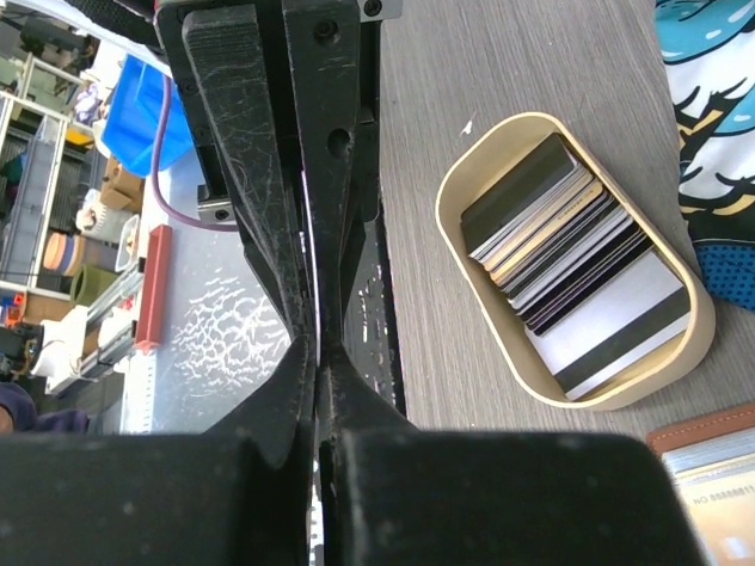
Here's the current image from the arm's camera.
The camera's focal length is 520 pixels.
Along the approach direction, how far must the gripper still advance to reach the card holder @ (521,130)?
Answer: 215 mm.
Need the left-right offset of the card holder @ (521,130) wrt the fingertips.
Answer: 132 mm right.
